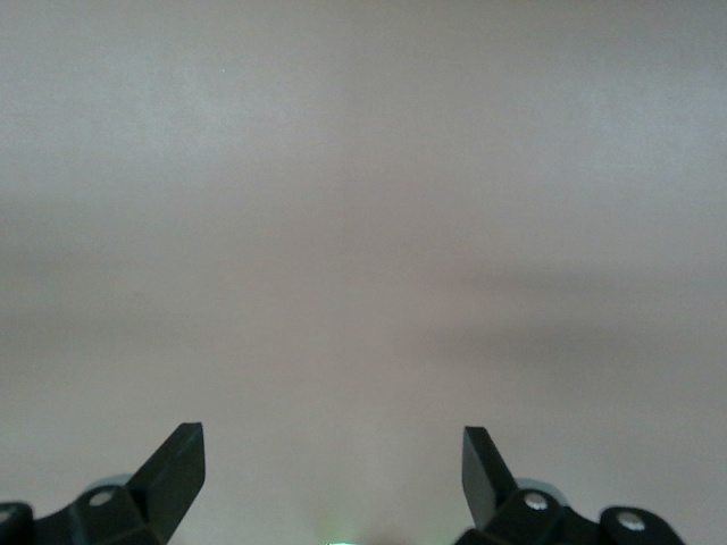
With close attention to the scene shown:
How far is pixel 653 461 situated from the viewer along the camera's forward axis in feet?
2.089

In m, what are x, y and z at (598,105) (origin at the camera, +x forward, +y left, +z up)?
(0.526, -0.279, 0.204)

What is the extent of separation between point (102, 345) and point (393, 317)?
406mm

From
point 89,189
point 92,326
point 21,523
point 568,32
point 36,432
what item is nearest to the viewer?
point 21,523

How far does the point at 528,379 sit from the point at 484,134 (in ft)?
1.106

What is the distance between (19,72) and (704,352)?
37.51 inches

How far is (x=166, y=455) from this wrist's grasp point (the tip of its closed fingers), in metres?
0.062

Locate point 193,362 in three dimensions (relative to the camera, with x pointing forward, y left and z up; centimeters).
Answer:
(61.1, 24.1, -12.4)

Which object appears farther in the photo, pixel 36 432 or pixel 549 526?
pixel 36 432

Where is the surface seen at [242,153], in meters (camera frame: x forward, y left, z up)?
(0.545, 0.154, 0.150)

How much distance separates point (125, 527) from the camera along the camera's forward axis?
0.092m

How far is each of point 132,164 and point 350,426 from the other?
0.457m

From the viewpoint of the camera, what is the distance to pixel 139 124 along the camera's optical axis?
538 millimetres

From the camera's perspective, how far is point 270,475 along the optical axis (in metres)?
0.650

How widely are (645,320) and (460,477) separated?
1.120 feet

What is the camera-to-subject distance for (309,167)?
0.548m

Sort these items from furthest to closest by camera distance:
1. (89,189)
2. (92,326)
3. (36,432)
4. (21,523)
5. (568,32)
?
(36,432)
(92,326)
(89,189)
(568,32)
(21,523)

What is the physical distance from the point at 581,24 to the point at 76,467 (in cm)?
90.8

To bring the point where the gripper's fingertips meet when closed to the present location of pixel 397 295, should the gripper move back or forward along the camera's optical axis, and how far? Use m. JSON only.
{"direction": "forward", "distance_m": 0.422}

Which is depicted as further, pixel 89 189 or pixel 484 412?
pixel 484 412

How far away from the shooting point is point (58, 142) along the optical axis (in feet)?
1.785

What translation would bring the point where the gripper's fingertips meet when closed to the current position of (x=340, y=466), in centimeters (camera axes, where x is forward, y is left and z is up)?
(48.2, 2.8, -22.3)

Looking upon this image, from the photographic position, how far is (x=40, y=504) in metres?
0.668

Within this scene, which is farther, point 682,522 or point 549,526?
point 682,522

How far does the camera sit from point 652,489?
64.8 cm

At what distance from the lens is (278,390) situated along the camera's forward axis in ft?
2.032

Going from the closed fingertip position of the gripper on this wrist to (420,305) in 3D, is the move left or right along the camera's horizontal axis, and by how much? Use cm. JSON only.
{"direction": "right", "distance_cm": 8.4}
